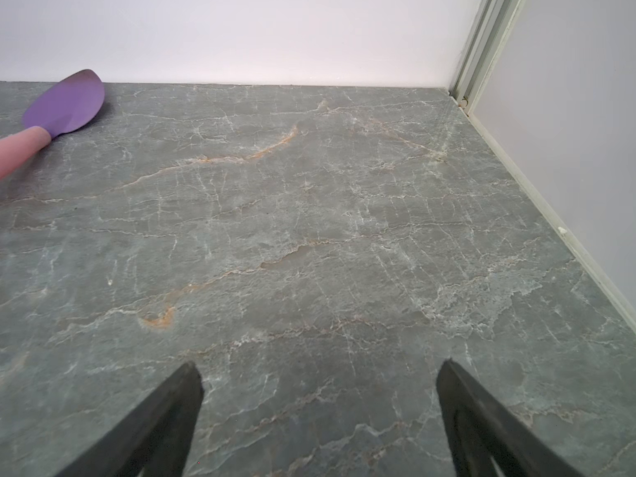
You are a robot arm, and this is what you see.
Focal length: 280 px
(1) pointing at the purple trowel: required horizontal and vertical move
Solution: 26.5 centimeters left, 6.1 centimeters up
(2) Question for the scene: gripper goes 12 centimeters ahead in its facing direction — is the purple trowel still beyond it?
Solution: Yes
